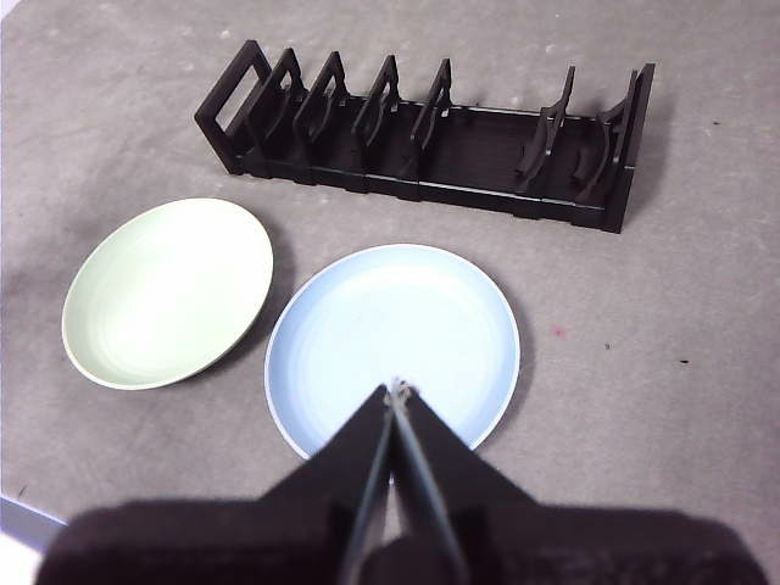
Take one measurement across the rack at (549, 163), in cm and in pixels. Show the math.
Actual size: about 39.6 cm
Edges: (216, 84), (638, 149)
Size in the image = sqrt((638 - 216)^2 + (149 - 84)^2) = 427 px
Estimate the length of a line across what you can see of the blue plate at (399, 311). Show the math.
Actual size: about 20.3 cm
Edges: (266, 355), (517, 341)
Size in the image = sqrt((517 - 266)^2 + (355 - 341)^2) = 251 px
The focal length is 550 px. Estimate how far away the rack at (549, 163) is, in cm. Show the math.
Depth = focal length * actual size / size in the image = 550 * 39.6 / 427 = 51.0 cm
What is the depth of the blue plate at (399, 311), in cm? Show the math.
Depth = focal length * actual size / size in the image = 550 * 20.3 / 251 = 44.5 cm
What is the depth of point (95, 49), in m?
0.764
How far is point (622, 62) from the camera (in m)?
0.566
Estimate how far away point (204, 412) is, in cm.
45.4
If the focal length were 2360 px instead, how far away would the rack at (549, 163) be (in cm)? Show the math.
Depth = focal length * actual size / size in the image = 2360 * 39.6 / 427 = 218.9 cm
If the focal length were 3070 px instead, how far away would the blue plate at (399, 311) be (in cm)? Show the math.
Depth = focal length * actual size / size in the image = 3070 * 20.3 / 251 = 248.3 cm
